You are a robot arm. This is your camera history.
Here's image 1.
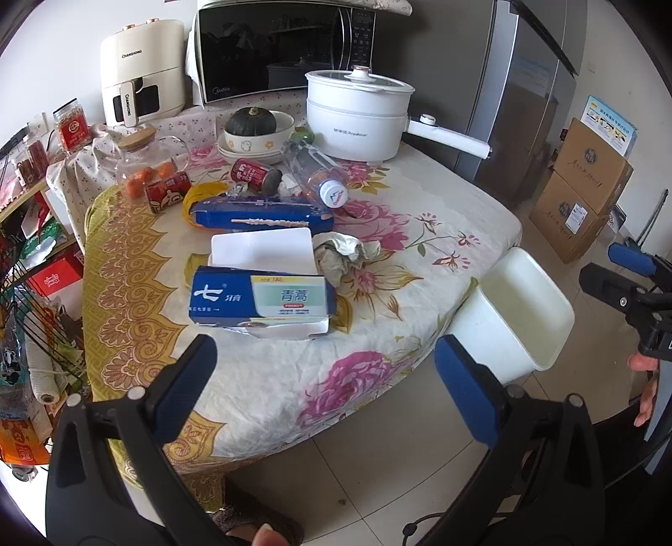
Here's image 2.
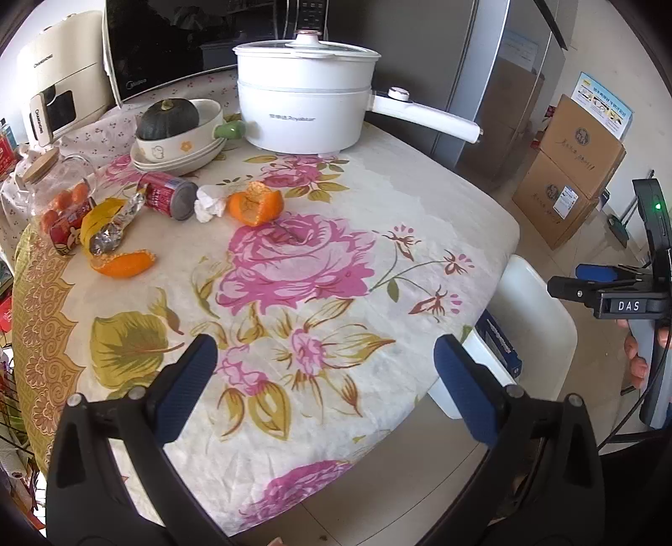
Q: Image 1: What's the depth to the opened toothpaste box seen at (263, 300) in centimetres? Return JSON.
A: {"estimate_cm": 22}
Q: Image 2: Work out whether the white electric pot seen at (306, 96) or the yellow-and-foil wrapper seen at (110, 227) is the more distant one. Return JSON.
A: {"estimate": "white electric pot"}
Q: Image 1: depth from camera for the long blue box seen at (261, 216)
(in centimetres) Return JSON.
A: {"estimate_cm": 30}
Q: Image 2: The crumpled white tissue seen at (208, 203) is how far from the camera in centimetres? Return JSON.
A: {"estimate_cm": 26}
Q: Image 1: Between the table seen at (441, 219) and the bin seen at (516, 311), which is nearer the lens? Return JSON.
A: {"estimate": "table"}
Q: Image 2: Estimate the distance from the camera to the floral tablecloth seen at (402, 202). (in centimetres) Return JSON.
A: {"estimate_cm": 34}
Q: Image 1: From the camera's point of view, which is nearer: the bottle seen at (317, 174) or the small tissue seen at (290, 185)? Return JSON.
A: {"estimate": "bottle"}
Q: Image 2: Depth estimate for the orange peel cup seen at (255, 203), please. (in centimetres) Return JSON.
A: {"estimate_cm": 27}
